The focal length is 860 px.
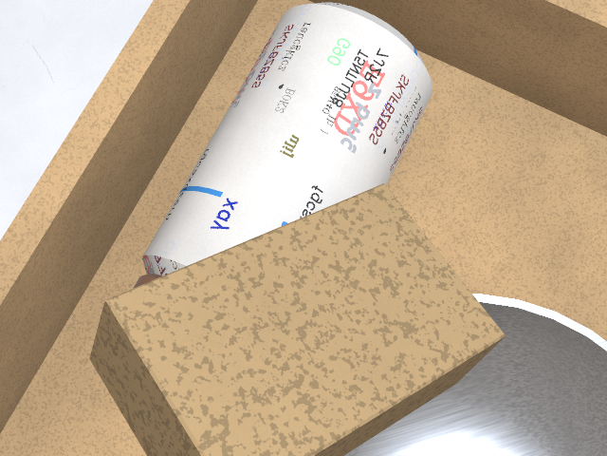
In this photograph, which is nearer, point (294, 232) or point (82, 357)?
point (294, 232)

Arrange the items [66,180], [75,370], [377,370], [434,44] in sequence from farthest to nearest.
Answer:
[434,44] > [75,370] > [66,180] > [377,370]

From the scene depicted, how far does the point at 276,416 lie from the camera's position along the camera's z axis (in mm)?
228

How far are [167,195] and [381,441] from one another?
0.136m

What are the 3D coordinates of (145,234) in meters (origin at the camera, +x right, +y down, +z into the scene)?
(-0.067, 0.003, 0.366)

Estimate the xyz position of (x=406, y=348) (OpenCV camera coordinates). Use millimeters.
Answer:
(30, 35, 253)

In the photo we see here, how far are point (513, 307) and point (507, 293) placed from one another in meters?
0.051

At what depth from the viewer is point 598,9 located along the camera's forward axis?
0.322m

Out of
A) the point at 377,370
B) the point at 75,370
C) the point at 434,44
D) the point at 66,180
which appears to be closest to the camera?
the point at 377,370

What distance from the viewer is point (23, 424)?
1.121ft

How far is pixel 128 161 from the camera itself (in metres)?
0.336

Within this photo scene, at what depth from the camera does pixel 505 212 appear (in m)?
0.373

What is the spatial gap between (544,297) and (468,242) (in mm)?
39

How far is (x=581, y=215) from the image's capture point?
0.374 m

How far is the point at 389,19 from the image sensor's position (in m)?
0.384

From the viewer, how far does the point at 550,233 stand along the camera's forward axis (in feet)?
1.217

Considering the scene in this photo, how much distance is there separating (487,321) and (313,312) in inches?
2.28

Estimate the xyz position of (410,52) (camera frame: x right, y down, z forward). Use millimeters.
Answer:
(40, -66, 326)

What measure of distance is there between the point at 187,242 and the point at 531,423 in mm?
154

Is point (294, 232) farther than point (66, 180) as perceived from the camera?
No

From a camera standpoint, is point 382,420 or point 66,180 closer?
point 382,420

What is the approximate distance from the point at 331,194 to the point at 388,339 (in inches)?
2.82

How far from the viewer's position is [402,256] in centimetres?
27.3
